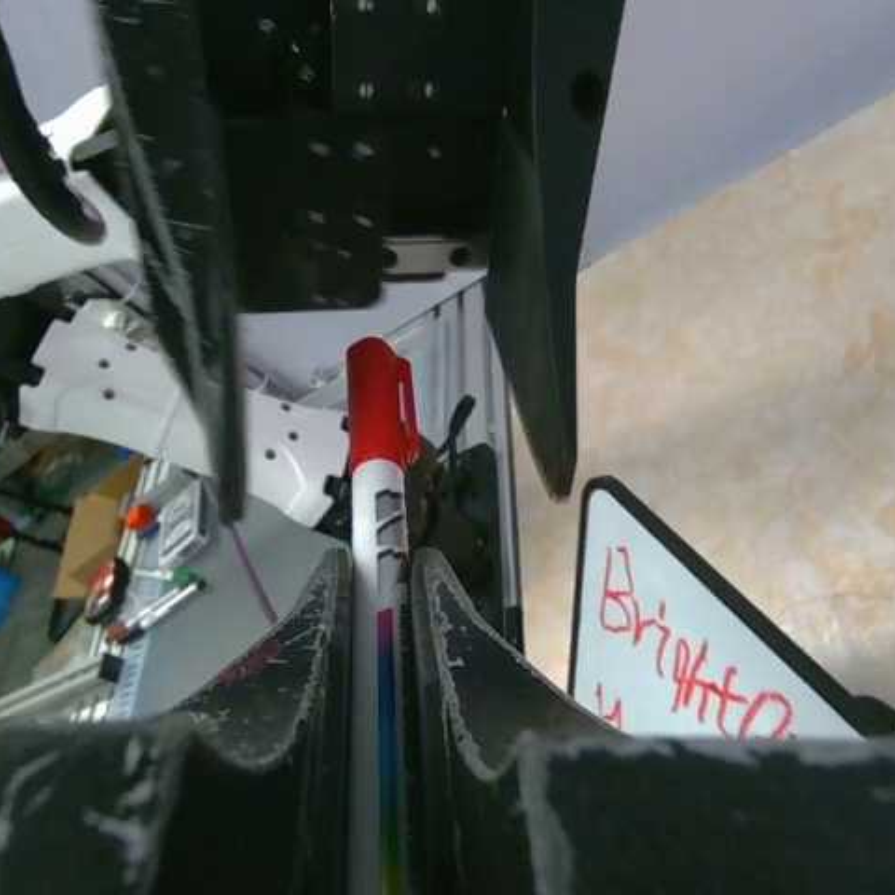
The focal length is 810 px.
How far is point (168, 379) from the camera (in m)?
0.48
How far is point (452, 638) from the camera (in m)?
0.10
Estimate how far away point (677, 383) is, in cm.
57.2
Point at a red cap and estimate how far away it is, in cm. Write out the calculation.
Location: (381, 409)
Opposite edges: (348, 405), (414, 402)
Apparent size = √((414 - 348)² + (405 - 402)²) = 66 px
True size ≈ 1.5 cm
Depth = focal length × true size / apparent size = 810 × 1.5 / 66 = 18.4 cm
